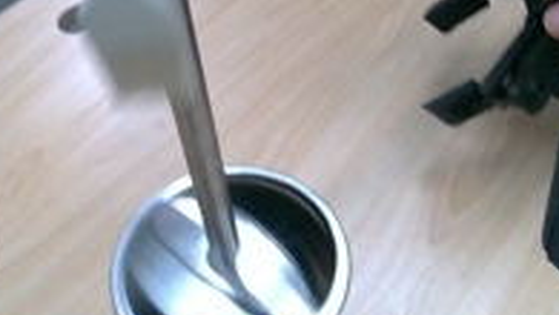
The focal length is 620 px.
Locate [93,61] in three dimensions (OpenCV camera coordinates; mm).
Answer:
(-165, -85, 530)

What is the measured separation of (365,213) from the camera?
0.41 m

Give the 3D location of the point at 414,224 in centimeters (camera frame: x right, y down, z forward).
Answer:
(8.2, 4.1, 40.6)

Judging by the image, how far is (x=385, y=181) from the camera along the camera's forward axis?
42.9 centimetres

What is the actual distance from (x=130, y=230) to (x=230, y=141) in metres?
0.10

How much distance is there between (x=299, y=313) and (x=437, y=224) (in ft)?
0.35

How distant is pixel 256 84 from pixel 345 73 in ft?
0.23

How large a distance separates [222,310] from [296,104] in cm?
17.7

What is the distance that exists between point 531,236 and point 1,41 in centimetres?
46.9

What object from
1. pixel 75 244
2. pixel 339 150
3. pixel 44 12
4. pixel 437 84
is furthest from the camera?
pixel 44 12

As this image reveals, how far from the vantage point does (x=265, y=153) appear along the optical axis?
45.1cm

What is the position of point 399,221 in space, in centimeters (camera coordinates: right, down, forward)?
(7.4, 3.9, 40.8)

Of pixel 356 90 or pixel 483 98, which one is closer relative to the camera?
pixel 483 98

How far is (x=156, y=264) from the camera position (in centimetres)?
39.0

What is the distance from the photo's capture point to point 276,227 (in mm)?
405

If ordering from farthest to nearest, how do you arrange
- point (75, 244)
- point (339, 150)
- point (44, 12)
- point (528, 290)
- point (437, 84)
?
point (44, 12) > point (437, 84) > point (339, 150) > point (75, 244) > point (528, 290)

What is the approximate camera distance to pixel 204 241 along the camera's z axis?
15.63 inches

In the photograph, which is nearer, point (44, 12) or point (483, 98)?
point (483, 98)

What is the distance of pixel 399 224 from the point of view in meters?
0.41

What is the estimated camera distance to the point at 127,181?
440 millimetres

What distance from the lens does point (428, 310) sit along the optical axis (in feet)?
1.21

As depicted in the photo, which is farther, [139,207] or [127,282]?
[139,207]

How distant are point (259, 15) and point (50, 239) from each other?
0.889 feet
